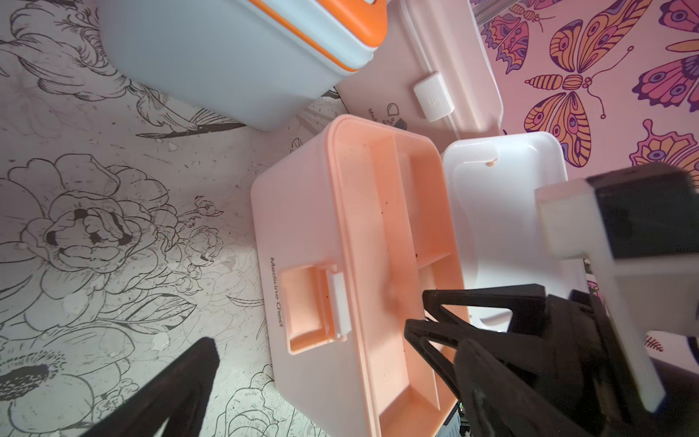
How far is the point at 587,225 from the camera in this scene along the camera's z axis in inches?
4.10

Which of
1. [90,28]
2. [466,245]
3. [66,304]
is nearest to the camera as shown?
[66,304]

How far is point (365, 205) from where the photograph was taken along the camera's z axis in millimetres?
195

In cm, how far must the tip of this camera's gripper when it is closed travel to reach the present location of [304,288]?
5.4

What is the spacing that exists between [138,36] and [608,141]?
0.80 metres

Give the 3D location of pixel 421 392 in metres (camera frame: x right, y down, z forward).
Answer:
(0.069, 0.137, 0.201)

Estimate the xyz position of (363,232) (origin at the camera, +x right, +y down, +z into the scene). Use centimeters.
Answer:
(2.0, 1.3, 18.9)

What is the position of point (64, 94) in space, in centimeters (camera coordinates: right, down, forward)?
(-18.6, -7.7, 16.6)

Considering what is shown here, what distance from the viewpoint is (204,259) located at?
8.20 inches

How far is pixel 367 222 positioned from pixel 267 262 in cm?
9.6

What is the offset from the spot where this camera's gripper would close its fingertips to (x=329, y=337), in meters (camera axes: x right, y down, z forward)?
(-0.005, 0.018, 0.049)

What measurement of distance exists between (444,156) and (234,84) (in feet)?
0.70

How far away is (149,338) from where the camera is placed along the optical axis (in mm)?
177

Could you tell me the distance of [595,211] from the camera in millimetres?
102

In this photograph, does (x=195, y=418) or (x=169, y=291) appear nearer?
(x=195, y=418)

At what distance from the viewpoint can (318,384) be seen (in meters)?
0.17

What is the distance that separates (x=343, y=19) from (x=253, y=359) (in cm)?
25.6

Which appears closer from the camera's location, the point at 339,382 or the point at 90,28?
the point at 339,382

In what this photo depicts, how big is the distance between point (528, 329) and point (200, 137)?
291mm

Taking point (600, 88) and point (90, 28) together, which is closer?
point (90, 28)

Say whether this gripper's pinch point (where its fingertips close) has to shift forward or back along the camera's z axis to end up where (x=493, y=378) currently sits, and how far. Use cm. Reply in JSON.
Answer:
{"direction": "back", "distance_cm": 1.7}

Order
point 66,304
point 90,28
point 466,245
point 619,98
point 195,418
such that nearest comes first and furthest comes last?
1. point 195,418
2. point 66,304
3. point 90,28
4. point 466,245
5. point 619,98

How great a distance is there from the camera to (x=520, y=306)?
0.537 ft

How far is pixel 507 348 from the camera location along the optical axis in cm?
13.2

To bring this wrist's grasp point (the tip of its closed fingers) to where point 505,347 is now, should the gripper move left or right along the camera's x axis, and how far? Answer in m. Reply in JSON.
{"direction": "right", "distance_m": 0.091}

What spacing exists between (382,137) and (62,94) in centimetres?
22.6

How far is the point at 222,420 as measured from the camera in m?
0.20
